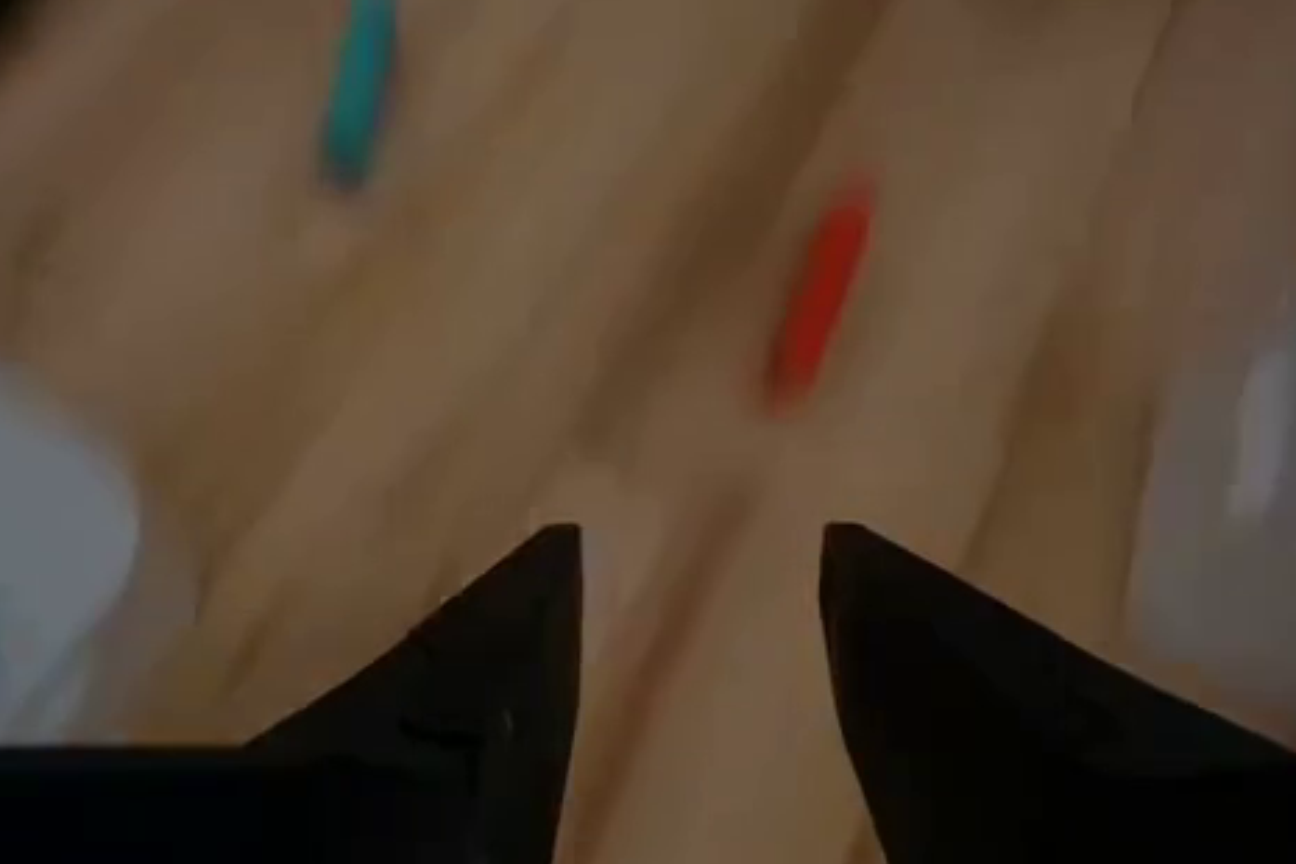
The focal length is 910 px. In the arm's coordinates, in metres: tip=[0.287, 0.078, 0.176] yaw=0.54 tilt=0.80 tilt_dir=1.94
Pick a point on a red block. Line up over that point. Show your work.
Red block: pixel (820, 299)
Where the gripper would land: (560, 730)
Gap right in the image: about 0.085 m
Gap up in the image: about 0.142 m
Image right, in the arm's axes = (cos(yaw), sin(yaw)) = (cos(0.54), sin(0.54)) = (0.858, 0.514)
Image up, in the arm's axes = (-sin(yaw), cos(yaw)) = (-0.514, 0.858)
Move = gap right * image right + gap up * image up = 0.085 * (0.858, 0.514) + 0.142 * (-0.514, 0.858) = (0.000, 0.166) m
New position = tip + move = (0.287, 0.078) + (0.000, 0.166) = (0.287, 0.244) m
Length of the move = sqrt(0.000^2 + 0.166^2) = 0.166 m
Lined up to begin with (within 0.02 m)? 0.166 >= 0.02, so no
